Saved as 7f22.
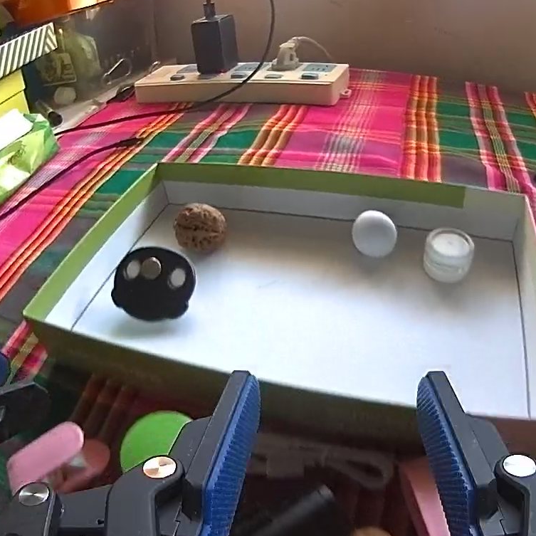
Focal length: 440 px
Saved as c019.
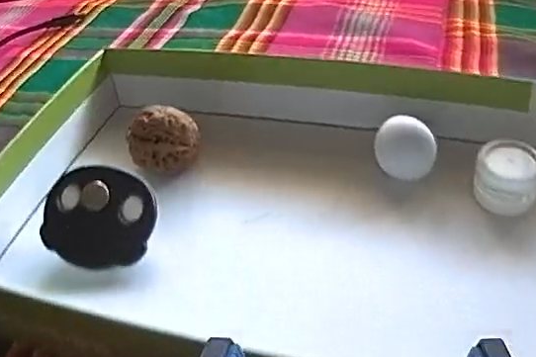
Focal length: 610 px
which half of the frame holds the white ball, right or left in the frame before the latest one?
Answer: Right
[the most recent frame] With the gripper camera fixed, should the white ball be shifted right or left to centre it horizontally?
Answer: Left
